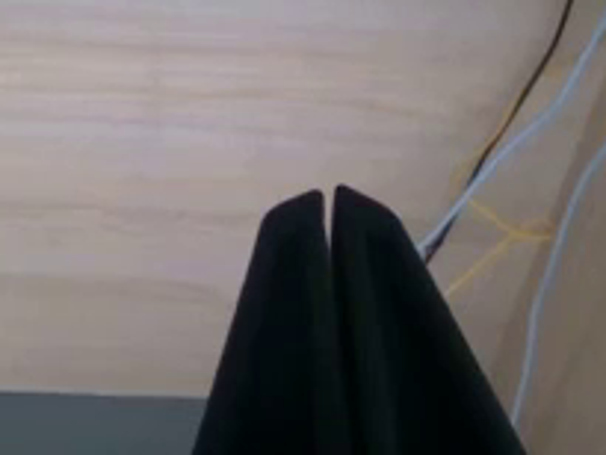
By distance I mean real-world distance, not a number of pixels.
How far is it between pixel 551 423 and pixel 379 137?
32.2cm

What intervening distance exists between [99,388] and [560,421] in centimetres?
54.1

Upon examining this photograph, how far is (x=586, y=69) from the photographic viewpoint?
33.95 inches

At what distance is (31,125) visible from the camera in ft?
2.932

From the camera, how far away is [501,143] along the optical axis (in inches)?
36.14

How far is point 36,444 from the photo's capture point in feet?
3.598

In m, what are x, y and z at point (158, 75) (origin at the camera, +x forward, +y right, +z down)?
(0.864, -0.133, -0.131)

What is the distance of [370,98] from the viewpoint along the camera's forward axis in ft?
2.923

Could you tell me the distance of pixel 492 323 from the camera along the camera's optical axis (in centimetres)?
110.5

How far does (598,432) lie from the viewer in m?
0.852

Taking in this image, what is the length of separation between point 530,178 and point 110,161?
0.401 meters

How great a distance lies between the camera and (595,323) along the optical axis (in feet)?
2.866

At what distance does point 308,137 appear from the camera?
918 mm

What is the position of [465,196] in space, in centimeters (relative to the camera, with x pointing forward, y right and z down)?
(96.1, 15.1, -2.7)

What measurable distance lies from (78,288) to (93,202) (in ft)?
0.418

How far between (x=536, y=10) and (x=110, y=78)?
1.207ft

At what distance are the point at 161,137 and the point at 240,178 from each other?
0.293ft

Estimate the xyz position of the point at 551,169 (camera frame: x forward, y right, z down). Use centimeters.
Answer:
(94.4, 22.8, -5.1)
